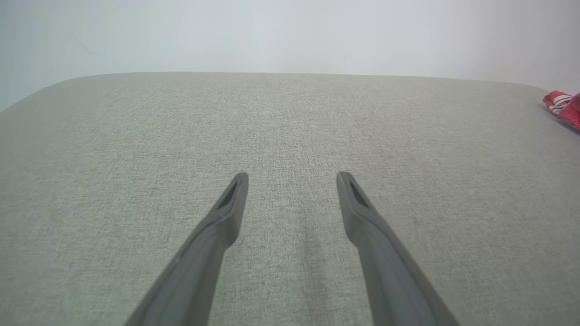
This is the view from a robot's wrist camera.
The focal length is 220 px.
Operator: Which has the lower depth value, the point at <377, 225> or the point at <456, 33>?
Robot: The point at <377, 225>
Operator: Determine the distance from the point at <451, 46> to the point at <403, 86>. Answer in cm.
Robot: Roughly 36.4 centimetres
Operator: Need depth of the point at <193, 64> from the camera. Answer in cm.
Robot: Roughly 50.8 centimetres
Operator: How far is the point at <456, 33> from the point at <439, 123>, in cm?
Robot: Roughly 46.9 centimetres
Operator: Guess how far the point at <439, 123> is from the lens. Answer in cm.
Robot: Roughly 26.2 centimetres
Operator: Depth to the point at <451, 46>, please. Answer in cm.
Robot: Roughly 55.5 centimetres
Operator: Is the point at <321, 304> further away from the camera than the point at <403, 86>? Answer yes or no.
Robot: No
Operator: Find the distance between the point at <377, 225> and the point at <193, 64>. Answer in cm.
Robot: Roughly 57.3 centimetres
